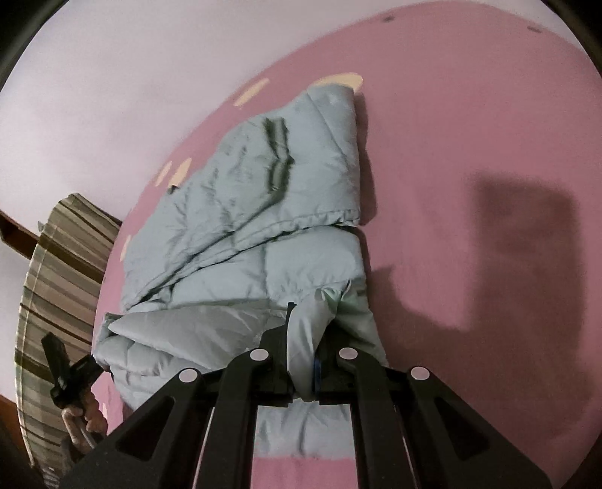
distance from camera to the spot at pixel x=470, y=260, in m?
Maybe 0.092 m.

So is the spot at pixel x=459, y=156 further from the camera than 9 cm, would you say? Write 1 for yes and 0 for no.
1

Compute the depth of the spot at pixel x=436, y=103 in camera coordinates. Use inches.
Depth: 5.3 in.

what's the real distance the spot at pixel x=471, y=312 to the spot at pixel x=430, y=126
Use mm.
approx 129 mm

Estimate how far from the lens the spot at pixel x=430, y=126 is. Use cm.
The camera is 13.1 cm from the spot at pixel x=430, y=126.

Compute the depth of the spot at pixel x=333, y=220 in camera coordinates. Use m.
It's about 0.135 m away.

